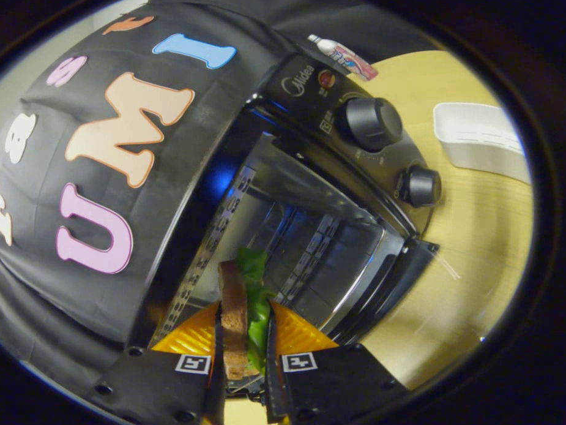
Of point (220, 114) and point (215, 359), the one sitting further away is point (220, 114).
The photo places point (136, 262) at a depth of 46.2cm.
The vector from point (215, 359) to point (136, 262) has a length of 58.1cm.
Point (125, 223) lies at a distance from point (162, 109) of about 39.5cm.
distance from point (111, 124) to point (163, 165) is roughly 24.0cm
Along the camera's viewing axis, point (163, 165) is 46.1cm out.
In this image, the depth of point (111, 124) is roughly 35.9cm.
